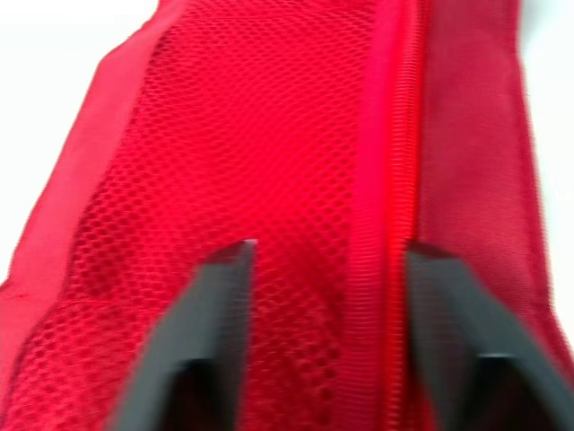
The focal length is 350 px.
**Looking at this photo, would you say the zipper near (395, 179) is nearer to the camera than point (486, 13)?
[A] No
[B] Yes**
[B] Yes

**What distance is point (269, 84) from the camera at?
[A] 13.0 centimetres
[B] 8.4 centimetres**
[A] 13.0 centimetres

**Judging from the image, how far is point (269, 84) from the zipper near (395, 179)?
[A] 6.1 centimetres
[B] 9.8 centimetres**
[A] 6.1 centimetres

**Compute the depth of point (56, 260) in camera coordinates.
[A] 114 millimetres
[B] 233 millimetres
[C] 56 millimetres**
[A] 114 millimetres

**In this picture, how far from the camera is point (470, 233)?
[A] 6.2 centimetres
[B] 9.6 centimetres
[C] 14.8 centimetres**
[B] 9.6 centimetres

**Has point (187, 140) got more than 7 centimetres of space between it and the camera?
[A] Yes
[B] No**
[A] Yes

